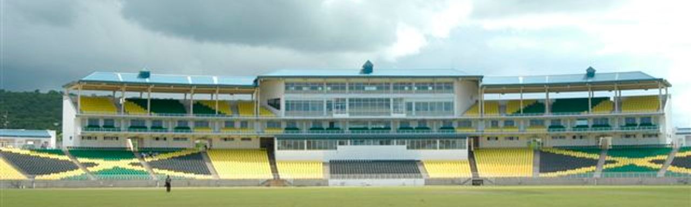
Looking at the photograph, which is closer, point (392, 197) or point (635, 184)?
point (392, 197)

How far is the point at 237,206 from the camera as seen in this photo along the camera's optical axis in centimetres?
3753

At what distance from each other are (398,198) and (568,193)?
39.2 ft

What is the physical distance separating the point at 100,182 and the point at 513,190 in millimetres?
34360

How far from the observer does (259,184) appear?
259 ft

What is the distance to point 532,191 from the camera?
57.8 meters

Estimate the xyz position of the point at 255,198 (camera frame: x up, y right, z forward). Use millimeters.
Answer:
(-4935, -4682, 46719)

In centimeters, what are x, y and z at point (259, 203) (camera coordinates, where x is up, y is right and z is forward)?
(-447, -385, 4006)

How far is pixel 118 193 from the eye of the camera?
5356 centimetres

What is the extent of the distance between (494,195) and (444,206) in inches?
537

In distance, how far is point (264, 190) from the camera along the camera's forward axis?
2463 inches

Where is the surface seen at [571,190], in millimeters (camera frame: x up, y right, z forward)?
(-5671, 14731, 58344)

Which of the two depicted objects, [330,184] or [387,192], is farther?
[330,184]

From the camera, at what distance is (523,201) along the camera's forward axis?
134 ft

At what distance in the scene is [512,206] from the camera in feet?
121

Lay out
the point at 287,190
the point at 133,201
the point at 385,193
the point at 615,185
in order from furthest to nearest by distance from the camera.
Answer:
the point at 615,185 > the point at 287,190 > the point at 385,193 > the point at 133,201

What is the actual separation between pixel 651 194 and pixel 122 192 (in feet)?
106

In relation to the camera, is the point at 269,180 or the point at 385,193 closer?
the point at 385,193

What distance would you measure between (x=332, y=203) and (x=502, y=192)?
19665mm

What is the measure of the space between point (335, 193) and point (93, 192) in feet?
49.6

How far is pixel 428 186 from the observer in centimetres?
7525

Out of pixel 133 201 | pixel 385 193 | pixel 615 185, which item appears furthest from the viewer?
pixel 615 185

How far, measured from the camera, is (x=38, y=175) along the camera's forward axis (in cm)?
7919
